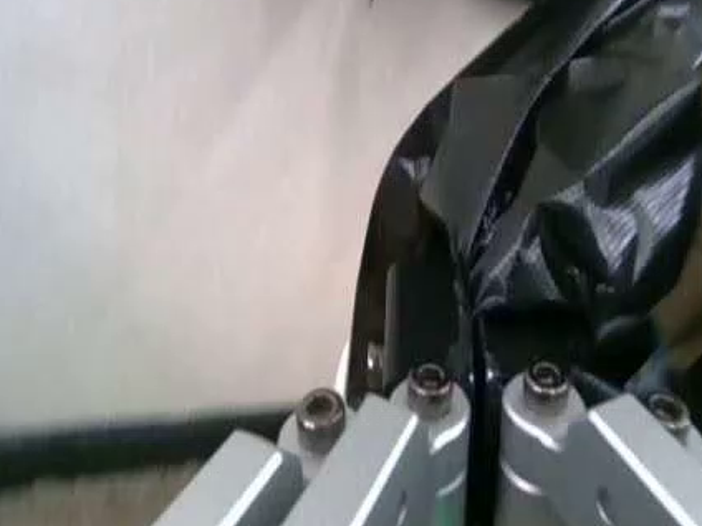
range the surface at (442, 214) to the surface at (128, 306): 38 cm
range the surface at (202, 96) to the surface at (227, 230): 9 cm
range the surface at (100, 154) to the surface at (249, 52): 12 cm
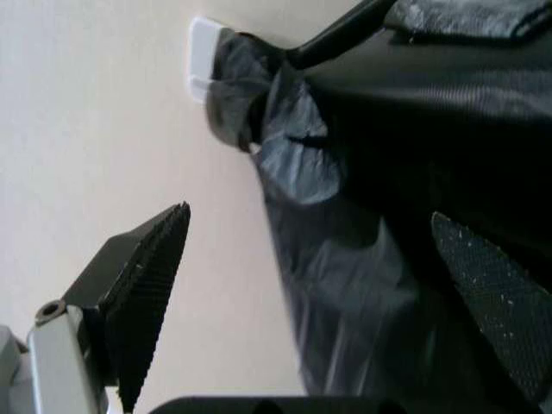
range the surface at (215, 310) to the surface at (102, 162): 19 cm
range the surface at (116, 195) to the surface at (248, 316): 19 cm
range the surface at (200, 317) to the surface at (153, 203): 13 cm
